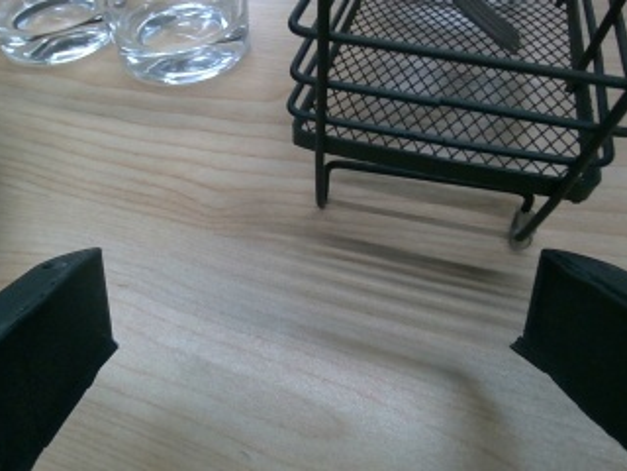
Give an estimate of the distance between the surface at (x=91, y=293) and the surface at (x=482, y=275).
10.7cm
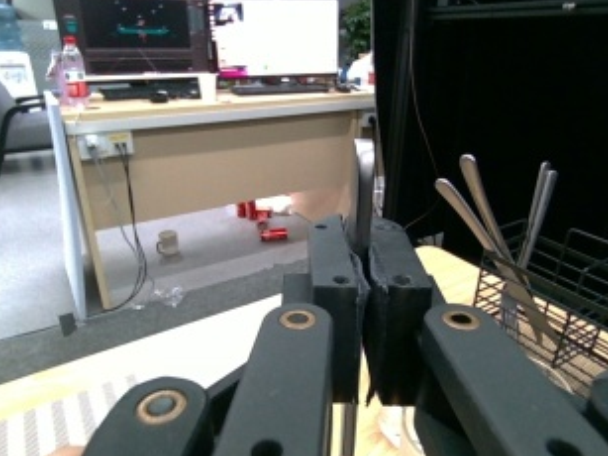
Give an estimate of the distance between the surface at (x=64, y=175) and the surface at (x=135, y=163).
23.0cm
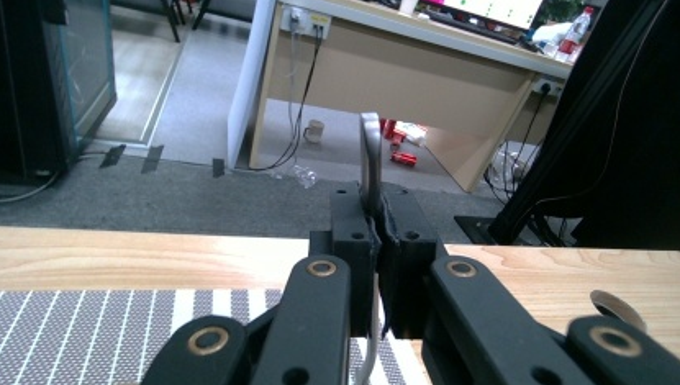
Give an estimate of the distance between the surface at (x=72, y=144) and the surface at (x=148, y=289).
118.6cm
